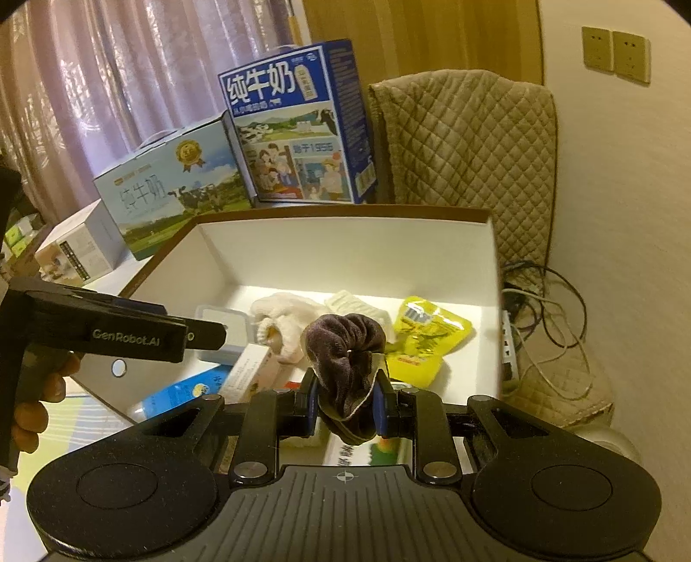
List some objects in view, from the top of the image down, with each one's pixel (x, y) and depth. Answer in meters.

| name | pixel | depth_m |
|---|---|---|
| blue milk carton box | [298, 115] | 0.449 |
| beige quilted chair | [485, 139] | 0.558 |
| blue milk carton box | [150, 194] | 0.493 |
| white cardboard box | [87, 246] | 0.513 |
| white storage box | [384, 256] | 0.322 |
| white scrunchie | [280, 319] | 0.295 |
| yellow snack packet | [428, 329] | 0.306 |
| clear plastic container | [240, 333] | 0.332 |
| small white carton | [256, 369] | 0.280 |
| yellow snack packet | [418, 372] | 0.258 |
| blue tube | [209, 381] | 0.319 |

